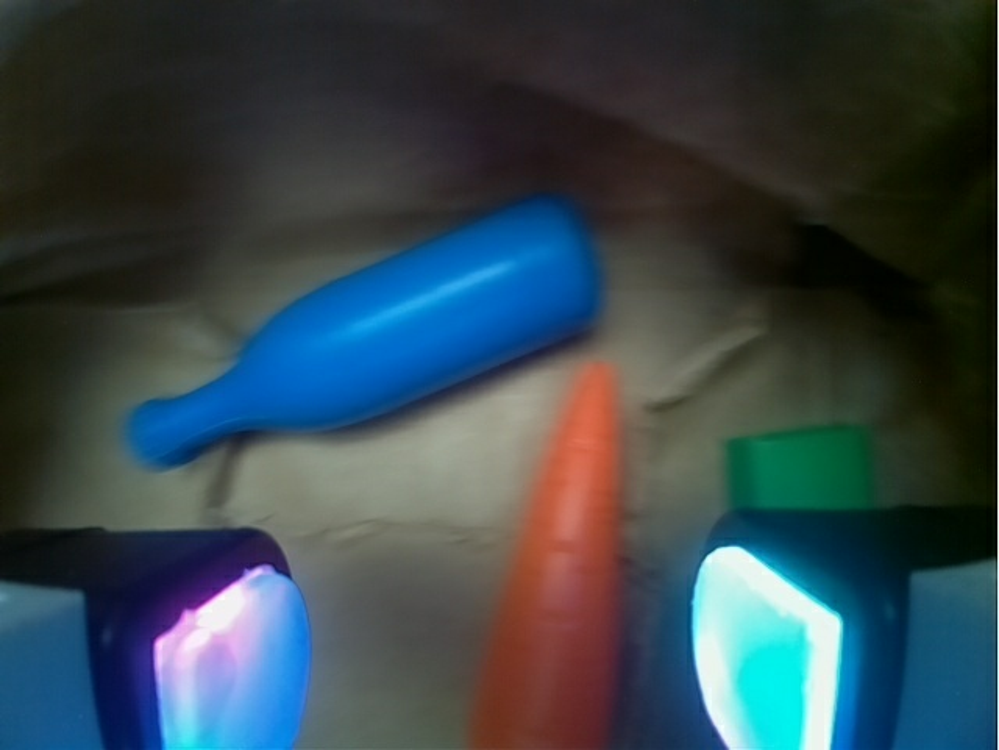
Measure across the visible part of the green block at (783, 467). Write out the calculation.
Physical size ~ 3.3 cm
Edge pixels: (726, 467), (871, 467)
Apparent size = 871 - 726 = 145 px
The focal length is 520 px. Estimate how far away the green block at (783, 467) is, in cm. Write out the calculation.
Distance from the camera = focal length * physical size / apparent size = 520 * 3.3 / 145 = 11.8 cm
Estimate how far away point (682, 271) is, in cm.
13.1
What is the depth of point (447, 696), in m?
0.124
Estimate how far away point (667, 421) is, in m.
0.125
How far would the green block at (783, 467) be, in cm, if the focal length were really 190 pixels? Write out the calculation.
Distance from the camera = focal length * physical size / apparent size = 190 * 3.3 / 145 = 4.3 cm
